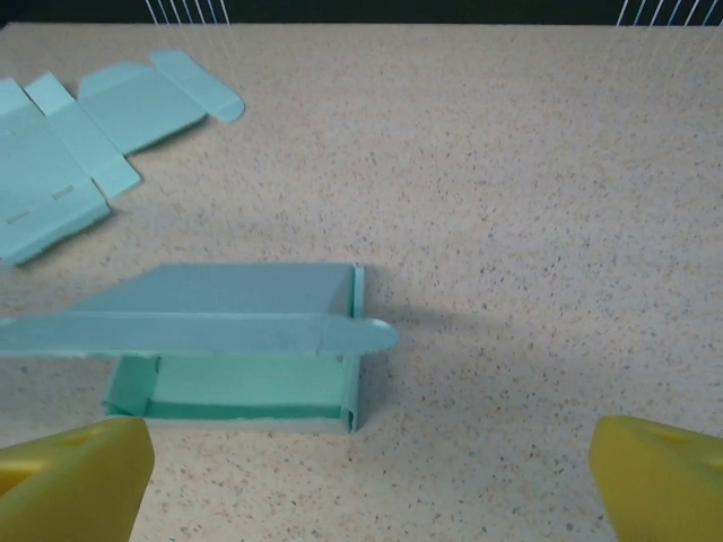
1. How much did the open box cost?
Can't tell from the photo.
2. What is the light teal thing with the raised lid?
It is an open box that looks like folded card.
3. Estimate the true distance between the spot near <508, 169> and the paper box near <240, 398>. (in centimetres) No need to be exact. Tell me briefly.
Approximately 30 centimetres.
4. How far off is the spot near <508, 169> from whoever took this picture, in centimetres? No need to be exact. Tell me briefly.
40 centimetres or so.
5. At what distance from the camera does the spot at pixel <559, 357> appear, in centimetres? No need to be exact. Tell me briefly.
It's roughly 30 centimetres from the lens.
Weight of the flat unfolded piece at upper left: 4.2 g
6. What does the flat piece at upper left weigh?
The flat piece at upper left weighs 4.2 g.
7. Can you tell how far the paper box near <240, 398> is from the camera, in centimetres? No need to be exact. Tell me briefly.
Around 30 centimetres.
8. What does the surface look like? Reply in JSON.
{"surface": "pale with dark speckles"}
